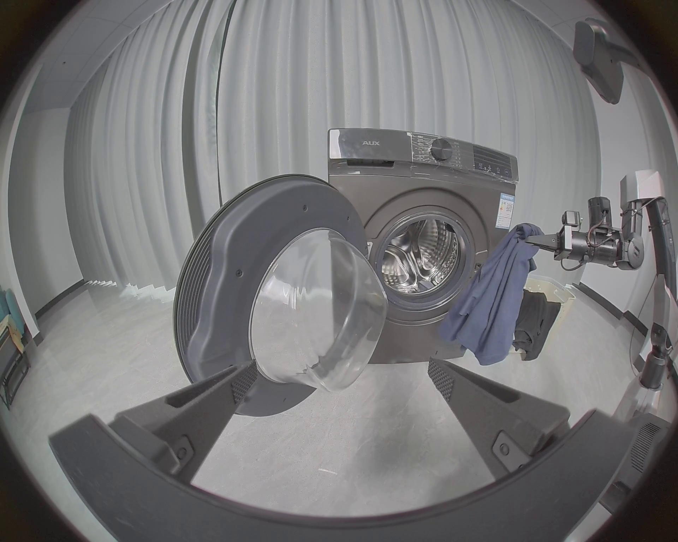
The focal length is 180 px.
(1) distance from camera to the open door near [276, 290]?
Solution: About 22.6 centimeters
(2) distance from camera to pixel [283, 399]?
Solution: About 29.2 centimeters
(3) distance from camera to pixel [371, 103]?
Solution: About 76.3 centimeters
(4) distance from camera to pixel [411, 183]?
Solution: About 44.0 centimeters
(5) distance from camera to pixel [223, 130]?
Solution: About 78.5 centimeters
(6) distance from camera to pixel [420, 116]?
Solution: About 79.4 centimeters
